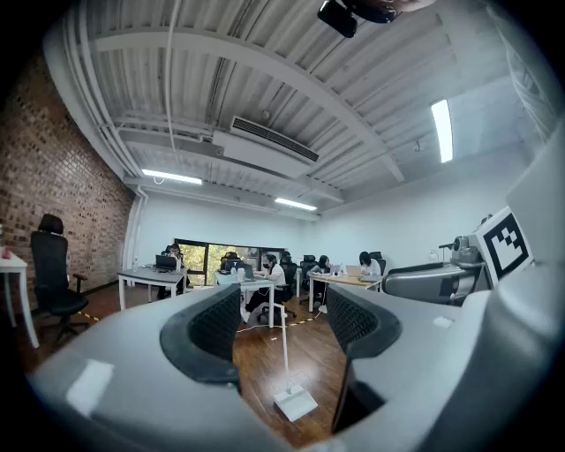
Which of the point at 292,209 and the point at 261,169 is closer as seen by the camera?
the point at 261,169

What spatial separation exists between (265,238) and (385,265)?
11.162 feet

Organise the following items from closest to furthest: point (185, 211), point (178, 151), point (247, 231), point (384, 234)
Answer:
point (178, 151)
point (384, 234)
point (185, 211)
point (247, 231)

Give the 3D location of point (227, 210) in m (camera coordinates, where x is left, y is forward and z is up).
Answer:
(1.714, 3.781, 0.365)

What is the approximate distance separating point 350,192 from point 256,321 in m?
3.746

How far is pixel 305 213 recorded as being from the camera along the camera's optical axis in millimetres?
4313

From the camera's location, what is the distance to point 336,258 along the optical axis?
3.632m

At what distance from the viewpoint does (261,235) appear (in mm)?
4258

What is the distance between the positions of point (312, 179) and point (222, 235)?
9.432 ft

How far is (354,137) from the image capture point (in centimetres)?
177.3

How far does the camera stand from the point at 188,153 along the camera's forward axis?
1.769 m

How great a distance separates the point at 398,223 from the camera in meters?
2.343

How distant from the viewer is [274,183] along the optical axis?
3.403 m

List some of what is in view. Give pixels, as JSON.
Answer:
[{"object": "dustpan", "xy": [296, 403]}]

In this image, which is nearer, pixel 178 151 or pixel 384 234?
pixel 178 151

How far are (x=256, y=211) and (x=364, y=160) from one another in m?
3.301

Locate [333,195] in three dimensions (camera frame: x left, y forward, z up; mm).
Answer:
(-1282, 3372, 722)

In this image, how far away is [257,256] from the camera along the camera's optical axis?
4247 mm
